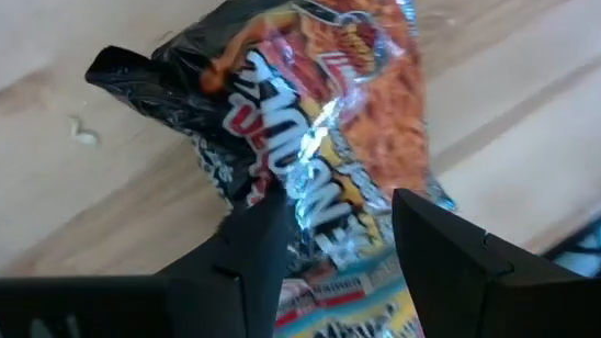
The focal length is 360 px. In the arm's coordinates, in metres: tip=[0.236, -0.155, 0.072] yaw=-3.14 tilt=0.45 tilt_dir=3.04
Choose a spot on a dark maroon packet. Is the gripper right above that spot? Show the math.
Dark maroon packet: pixel (315, 108)
Spot straight below the gripper: (327, 193)
Gap right in the picture ≈ -0.003 m
Gap up in the picture ≈ 0.029 m
Picture right, in the arm's axes = (cos(yaw), sin(yaw)) = (cos(-3.14), sin(-3.14)) = (-1.000, -0.002)
Picture up, in the arm's axes = (-sin(yaw), cos(yaw)) = (0.002, -1.000)
Move = gap right * picture right + gap up * picture up = -0.003 * (-1.000, -0.002) + 0.029 * (0.002, -1.000) = (0.003, -0.029) m
New position = tip + move = (0.236, -0.155) + (0.003, -0.029) = (0.239, -0.184) m
Distance to move = sqrt(0.003^2 + (-0.029)^2) = 0.029 m
Lined up (within 0.02 m)? 0.029 >= 0.02, so no
